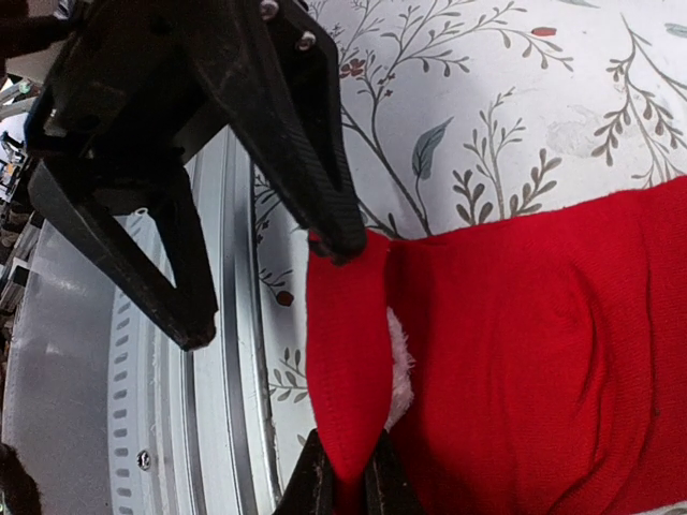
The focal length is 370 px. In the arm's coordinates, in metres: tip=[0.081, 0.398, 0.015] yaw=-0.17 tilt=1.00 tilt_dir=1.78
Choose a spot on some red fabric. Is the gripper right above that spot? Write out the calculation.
Red fabric: at (544, 321)
Spot straight below the gripper: (363, 440)
Gap right in the picture ≈ 0.055 m
Gap up in the picture ≈ 0.026 m
Picture right, in the arm's axes = (cos(yaw), sin(yaw)) = (cos(-0.17), sin(-0.17)) = (0.986, -0.169)
Picture up, in the arm's axes = (-sin(yaw), cos(yaw)) = (0.169, 0.986)
Move = gap right · picture right + gap up · picture up = 0.055 · (0.986, -0.169) + 0.026 · (0.169, 0.986) = (0.059, 0.016) m
New position = tip + move = (0.081, 0.398) + (0.059, 0.016) = (0.140, 0.414) m
Length of the move = √(0.059² + 0.016²) = 0.061 m
Lined up (within 0.02 m)? 0.061 ≥ 0.02, so no
